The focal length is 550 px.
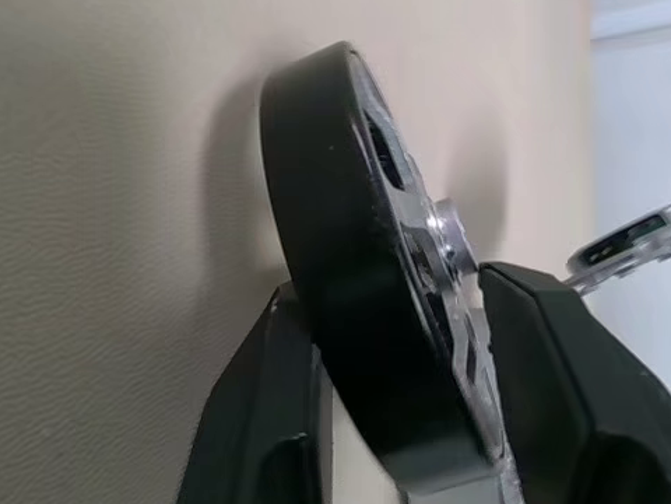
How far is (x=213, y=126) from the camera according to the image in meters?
0.100

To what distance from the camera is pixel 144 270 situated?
3.44 inches

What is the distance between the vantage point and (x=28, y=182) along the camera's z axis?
72 mm

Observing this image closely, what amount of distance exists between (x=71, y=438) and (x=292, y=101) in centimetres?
5.8

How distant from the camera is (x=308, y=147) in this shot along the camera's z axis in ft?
0.260

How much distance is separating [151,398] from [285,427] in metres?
0.033

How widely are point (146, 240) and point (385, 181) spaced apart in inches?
1.53

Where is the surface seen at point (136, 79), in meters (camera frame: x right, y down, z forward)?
(-0.031, -0.027, 0.085)

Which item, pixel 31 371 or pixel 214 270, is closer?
pixel 31 371

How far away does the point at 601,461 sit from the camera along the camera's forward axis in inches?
2.47

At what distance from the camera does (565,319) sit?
2.93 inches

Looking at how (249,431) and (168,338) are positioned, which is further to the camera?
(168,338)

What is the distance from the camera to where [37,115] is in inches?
2.85

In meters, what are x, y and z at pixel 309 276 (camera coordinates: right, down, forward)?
(-0.003, 0.003, 0.076)

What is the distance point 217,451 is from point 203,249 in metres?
0.043

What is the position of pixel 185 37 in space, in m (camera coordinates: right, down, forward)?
(-0.026, -0.037, 0.093)

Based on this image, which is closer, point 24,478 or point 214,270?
point 24,478

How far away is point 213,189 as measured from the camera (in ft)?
0.331

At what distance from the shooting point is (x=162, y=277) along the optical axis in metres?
0.091

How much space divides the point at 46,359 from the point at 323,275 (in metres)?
0.039
